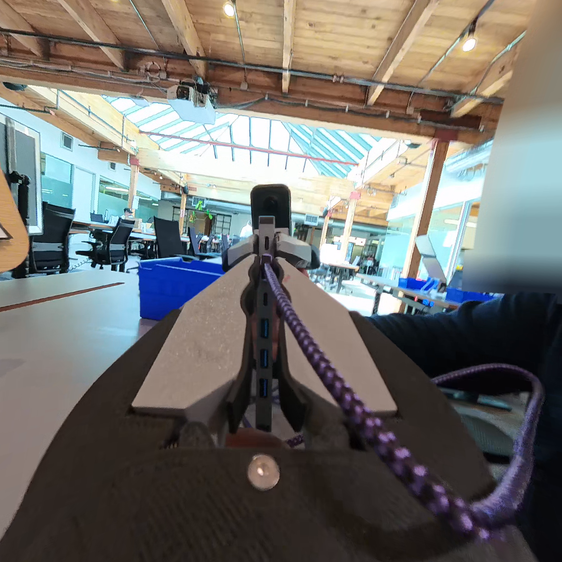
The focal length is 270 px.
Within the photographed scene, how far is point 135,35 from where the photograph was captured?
3634 millimetres

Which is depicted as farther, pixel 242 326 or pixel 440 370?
pixel 440 370

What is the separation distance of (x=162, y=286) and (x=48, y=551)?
45.9cm

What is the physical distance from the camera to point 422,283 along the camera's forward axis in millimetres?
2989

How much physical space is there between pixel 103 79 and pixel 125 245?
2650mm

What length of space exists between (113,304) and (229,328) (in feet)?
1.815

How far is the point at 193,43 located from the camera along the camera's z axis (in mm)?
3410

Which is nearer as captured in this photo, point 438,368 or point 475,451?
point 475,451

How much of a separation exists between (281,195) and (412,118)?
4.799 metres

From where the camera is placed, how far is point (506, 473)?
6.2cm

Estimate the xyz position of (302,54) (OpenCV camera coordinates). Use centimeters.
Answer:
(26.4, -298.1, 362.2)

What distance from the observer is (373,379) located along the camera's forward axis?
0.073 m

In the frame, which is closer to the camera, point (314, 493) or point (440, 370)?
point (314, 493)

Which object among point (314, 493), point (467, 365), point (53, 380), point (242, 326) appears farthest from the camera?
point (467, 365)

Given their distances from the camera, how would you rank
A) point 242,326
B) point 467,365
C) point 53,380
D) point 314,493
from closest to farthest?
1. point 314,493
2. point 242,326
3. point 53,380
4. point 467,365

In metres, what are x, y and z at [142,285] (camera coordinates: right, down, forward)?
(-0.244, 0.009, 0.461)

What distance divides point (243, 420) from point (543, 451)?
11.68 inches

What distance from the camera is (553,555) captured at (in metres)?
0.238

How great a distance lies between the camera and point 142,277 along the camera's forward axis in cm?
45.9

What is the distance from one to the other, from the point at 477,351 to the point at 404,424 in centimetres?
36.5

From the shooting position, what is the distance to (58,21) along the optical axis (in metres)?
3.534

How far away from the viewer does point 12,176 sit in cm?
67.4

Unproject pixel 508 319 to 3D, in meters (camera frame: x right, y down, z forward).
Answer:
(0.277, 0.048, 0.347)
